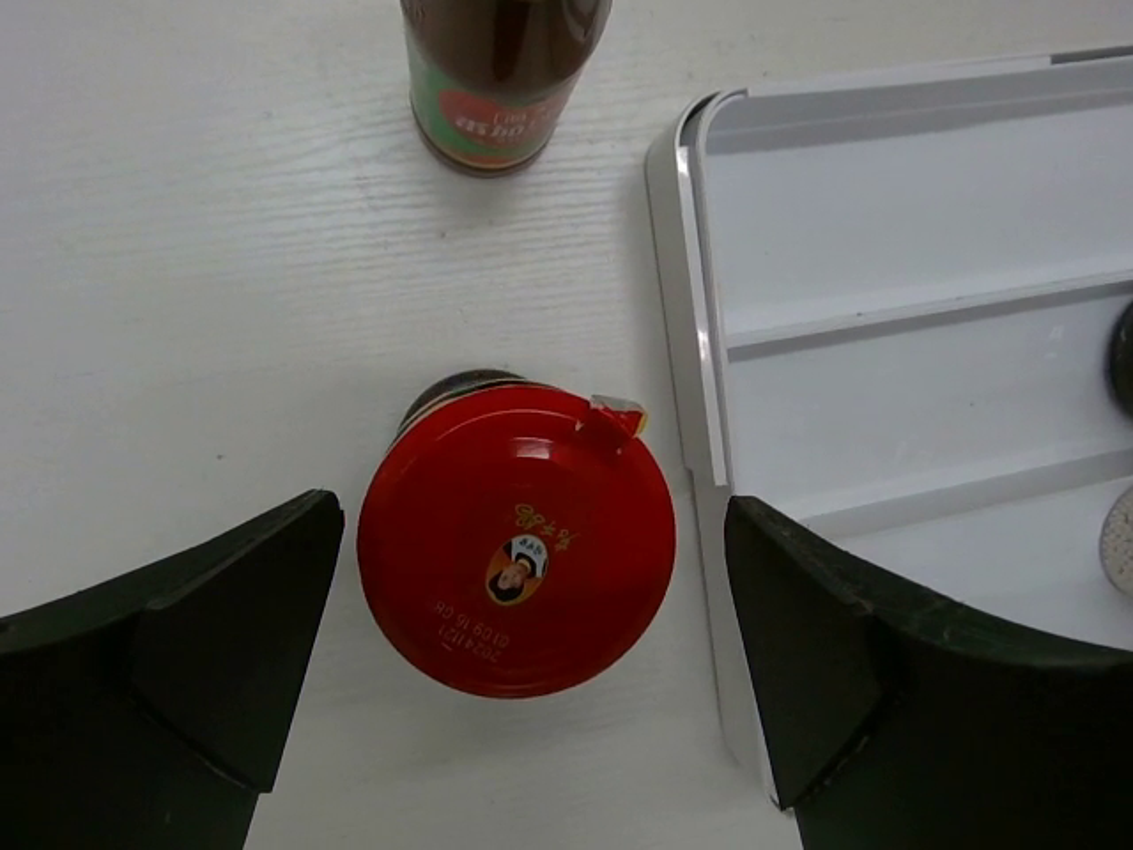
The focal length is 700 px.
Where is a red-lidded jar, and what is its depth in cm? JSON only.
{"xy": [517, 530], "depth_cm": 13.9}
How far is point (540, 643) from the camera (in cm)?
14.3
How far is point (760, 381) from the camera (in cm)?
28.0
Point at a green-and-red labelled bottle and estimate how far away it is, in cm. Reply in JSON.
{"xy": [493, 62], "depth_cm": 16.4}
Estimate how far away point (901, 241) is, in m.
0.28
